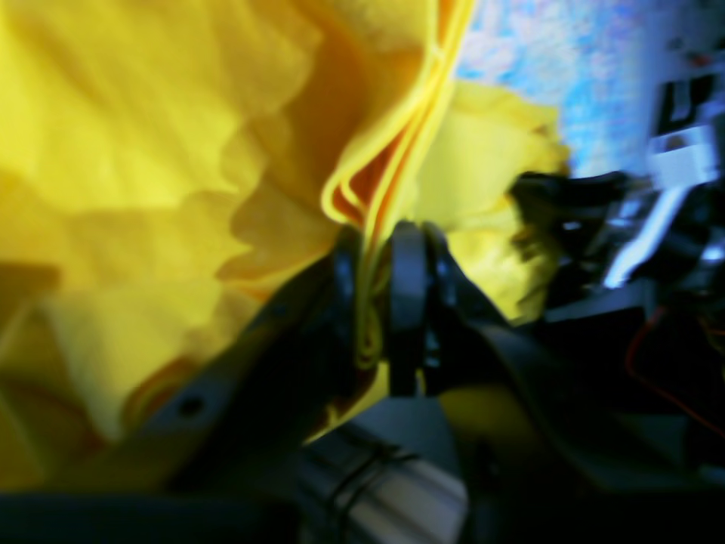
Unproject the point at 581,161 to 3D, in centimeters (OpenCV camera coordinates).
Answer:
(26.3, -13.3, 47.7)

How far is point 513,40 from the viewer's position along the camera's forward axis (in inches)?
14.26

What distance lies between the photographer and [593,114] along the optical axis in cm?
48.6

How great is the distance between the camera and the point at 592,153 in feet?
1.63

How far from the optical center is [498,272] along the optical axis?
0.34 metres

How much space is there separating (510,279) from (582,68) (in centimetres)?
29.4

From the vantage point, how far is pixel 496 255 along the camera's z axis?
34.2 centimetres

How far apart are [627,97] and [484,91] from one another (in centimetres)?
35.5

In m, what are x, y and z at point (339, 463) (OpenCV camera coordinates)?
(-0.014, 0.124, 0.266)

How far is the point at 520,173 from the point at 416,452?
24.4cm

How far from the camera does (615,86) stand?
0.52 meters

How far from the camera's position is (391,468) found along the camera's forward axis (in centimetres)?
25.9

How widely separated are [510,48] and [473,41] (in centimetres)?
5.4

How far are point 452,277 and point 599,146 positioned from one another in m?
0.53

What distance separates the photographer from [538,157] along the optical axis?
359 millimetres

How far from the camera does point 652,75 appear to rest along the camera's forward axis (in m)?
0.59

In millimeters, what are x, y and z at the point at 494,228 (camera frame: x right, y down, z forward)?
(112, -37, 341)

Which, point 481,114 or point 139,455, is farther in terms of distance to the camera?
point 481,114

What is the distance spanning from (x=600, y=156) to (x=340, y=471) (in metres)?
0.49

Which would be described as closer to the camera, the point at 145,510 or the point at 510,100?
the point at 145,510
